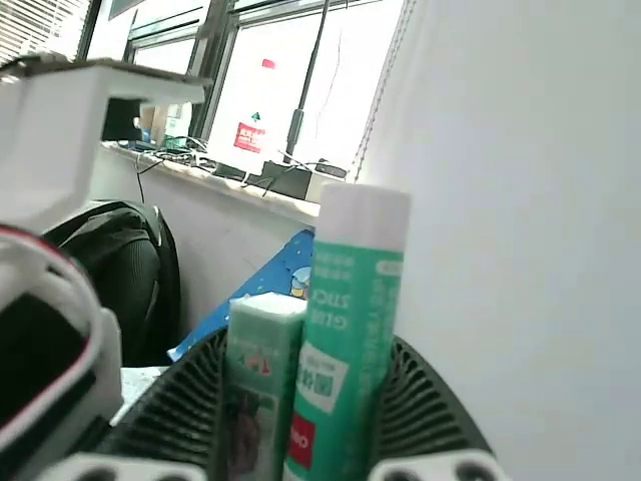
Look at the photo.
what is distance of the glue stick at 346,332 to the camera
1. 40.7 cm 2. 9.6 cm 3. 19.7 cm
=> 2
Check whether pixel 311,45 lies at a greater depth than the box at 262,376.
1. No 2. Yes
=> 2
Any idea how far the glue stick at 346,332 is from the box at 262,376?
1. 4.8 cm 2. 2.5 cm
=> 2
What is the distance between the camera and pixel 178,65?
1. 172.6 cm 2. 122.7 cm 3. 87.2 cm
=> 1
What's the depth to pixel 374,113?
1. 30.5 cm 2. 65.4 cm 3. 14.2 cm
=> 2
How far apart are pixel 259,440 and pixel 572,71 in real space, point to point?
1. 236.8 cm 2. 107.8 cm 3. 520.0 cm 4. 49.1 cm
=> 4
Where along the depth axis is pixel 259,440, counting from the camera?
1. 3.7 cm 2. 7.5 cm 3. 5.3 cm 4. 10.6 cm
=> 4
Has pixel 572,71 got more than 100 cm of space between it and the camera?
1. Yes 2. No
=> 2
